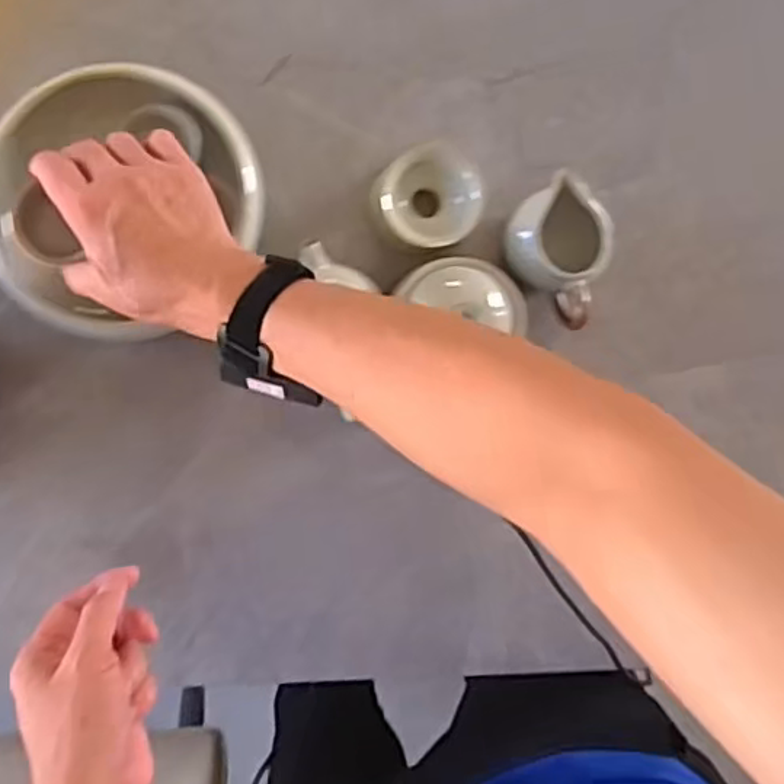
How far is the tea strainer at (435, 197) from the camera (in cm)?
64.4
